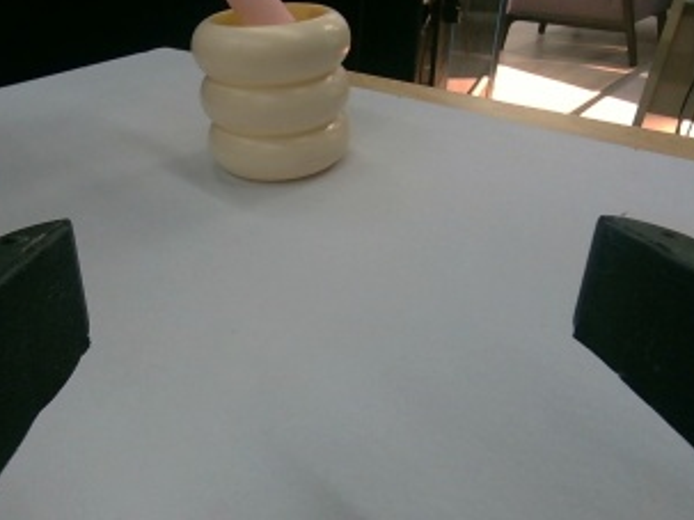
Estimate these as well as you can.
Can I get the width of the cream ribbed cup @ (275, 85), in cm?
The real width of the cream ribbed cup @ (275, 85) is roughly 9.4 cm.
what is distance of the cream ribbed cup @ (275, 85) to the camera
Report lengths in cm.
The distance from the camera to the cream ribbed cup @ (275, 85) is 30.1 cm.
